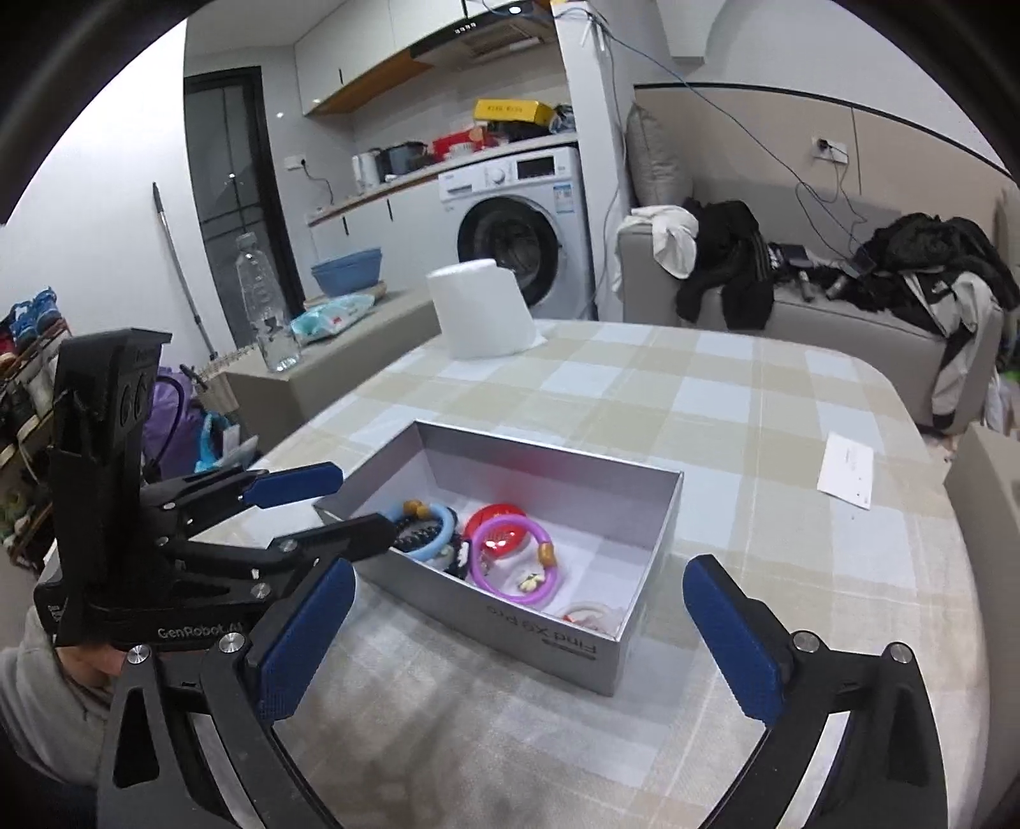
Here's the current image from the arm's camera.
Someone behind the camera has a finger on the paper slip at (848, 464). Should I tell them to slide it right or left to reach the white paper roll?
Left.
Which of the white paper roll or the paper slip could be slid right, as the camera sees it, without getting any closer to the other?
The paper slip.
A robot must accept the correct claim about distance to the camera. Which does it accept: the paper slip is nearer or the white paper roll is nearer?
The paper slip is nearer.
